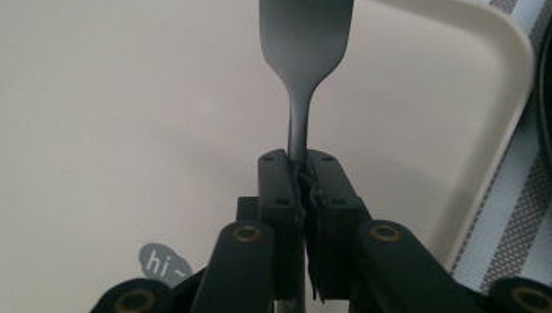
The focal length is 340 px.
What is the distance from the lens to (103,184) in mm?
189

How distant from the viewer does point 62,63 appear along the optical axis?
21.3cm

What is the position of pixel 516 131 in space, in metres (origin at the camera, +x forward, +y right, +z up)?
(0.160, 0.110, 0.012)

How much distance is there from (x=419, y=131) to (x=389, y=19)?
6.1 cm

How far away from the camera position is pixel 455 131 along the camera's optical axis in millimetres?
161

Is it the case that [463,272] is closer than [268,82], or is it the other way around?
[463,272]

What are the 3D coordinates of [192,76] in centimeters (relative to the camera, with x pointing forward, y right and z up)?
(19.4, -4.8, 4.6)

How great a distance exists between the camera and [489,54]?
0.541ft

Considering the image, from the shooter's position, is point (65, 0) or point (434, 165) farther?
point (65, 0)

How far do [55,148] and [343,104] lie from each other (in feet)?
0.556

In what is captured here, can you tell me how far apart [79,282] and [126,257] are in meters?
0.030

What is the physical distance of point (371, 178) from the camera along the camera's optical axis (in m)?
0.164

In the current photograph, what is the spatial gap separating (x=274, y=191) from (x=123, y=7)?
194mm

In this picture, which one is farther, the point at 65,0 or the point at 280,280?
the point at 65,0

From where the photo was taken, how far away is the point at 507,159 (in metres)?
0.158

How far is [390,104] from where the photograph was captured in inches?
6.68

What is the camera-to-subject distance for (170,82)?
0.195 metres
